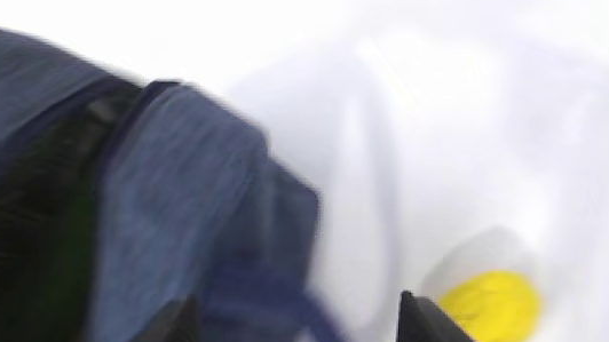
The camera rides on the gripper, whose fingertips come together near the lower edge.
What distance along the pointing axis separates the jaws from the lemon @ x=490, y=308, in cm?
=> ~15.8 centimeters.
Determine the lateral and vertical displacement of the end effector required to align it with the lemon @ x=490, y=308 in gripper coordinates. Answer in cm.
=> Right: 11.0 centimeters and down: 9.9 centimeters.
